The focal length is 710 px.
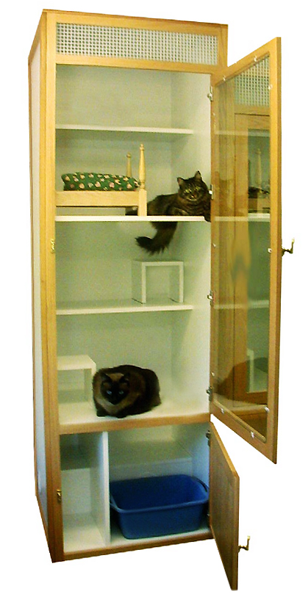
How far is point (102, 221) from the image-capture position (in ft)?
10.2

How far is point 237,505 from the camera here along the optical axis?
9.04ft

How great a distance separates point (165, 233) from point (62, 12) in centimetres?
112

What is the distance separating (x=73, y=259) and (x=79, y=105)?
2.38 ft

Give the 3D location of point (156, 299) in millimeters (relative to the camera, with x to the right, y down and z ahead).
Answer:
(11, 15, 3557)

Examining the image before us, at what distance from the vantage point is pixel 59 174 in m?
3.38

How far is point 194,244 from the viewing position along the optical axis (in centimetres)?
342

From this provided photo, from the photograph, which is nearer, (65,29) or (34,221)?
(65,29)

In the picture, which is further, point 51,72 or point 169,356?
point 169,356

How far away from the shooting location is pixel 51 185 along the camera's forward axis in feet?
9.62

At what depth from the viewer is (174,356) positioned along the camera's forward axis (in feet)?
11.9

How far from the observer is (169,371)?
144 inches

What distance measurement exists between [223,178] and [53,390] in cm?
116

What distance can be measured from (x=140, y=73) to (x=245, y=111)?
2.71 ft

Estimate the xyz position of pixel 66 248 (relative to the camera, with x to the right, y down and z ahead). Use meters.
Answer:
(-0.42, -0.23, 3.43)

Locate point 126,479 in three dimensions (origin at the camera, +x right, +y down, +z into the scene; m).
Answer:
(-0.14, 0.92, 3.57)

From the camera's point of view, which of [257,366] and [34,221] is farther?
[34,221]

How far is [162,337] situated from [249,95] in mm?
1343

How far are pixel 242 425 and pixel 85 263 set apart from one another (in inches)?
45.2

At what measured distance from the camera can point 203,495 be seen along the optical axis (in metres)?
3.37

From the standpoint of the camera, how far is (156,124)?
3.51 meters
